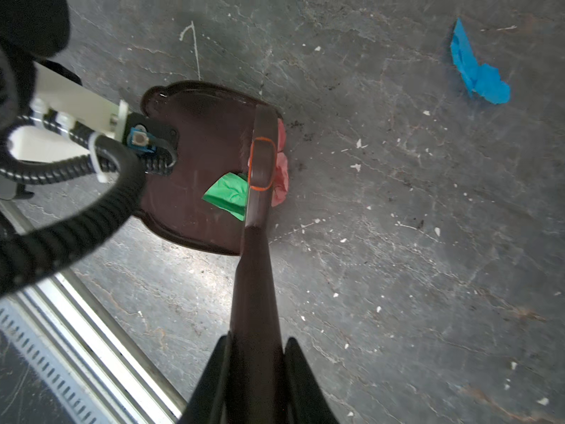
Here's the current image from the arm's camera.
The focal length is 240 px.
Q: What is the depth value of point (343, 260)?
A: 28.8 centimeters, roughly.
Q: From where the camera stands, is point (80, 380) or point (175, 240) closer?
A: Point (175, 240) is closest.
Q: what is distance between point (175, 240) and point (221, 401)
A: Roughly 22.6 centimeters.
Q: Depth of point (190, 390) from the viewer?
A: It's 29.9 centimeters away.
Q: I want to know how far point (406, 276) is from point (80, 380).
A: Close to 45.0 centimeters.
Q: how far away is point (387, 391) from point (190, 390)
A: About 24.5 centimeters, straight-line.
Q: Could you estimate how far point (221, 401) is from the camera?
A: The depth is 6.5 centimeters.
